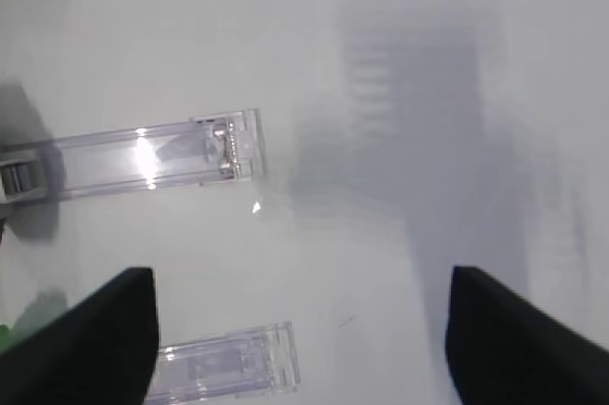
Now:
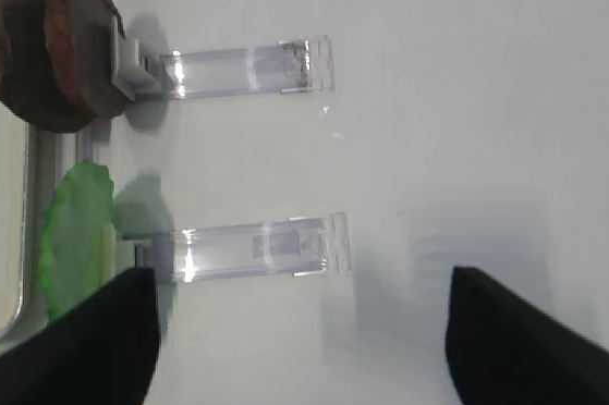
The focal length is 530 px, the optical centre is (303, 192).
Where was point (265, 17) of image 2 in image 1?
[170, 81]
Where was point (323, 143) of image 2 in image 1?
[259, 243]
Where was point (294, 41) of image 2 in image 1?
[213, 118]
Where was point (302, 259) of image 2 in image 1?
[245, 377]
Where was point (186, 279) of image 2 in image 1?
out of view
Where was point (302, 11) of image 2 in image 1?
[219, 70]
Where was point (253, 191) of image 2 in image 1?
[181, 305]
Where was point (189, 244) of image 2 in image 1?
hidden
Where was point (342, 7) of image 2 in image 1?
[272, 62]
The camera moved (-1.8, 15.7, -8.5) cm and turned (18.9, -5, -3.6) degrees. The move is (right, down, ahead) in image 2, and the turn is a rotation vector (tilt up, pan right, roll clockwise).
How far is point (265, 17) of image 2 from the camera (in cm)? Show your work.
Match in image 1: (170, 81)
Lens distortion: small
Without the rotation = (170, 81) rotated by (-18.9, 5, 3.6) degrees = (222, 252)
Parallax in y = 252 − 17 = 235 px
Pixels from centre = 252 − 192 = 60 px
Depth = (focal length × move down − pixels from centre × move ahead) / parallax = (530 × 15.7 − 60 × (-8.5)) / 235 = (8321 − (-510)) / 235 = 8831 / 235 = 37.6 cm
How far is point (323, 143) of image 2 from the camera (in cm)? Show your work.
Match in image 1: (259, 243)
Lens distortion: small
Without the rotation = (259, 243) rotated by (-18.9, 5, 3.6) degrees = (295, 430)
Parallax in y = 430 − 143 = 287 px
Pixels from centre = 430 − 192 = 238 px
Depth = (focal length × move down − pixels from centre × move ahead) / parallax = (530 × 15.7 − 238 × (-8.5)) / 287 = (8321 − (-2023)) / 287 = 10344 / 287 = 36.0 cm
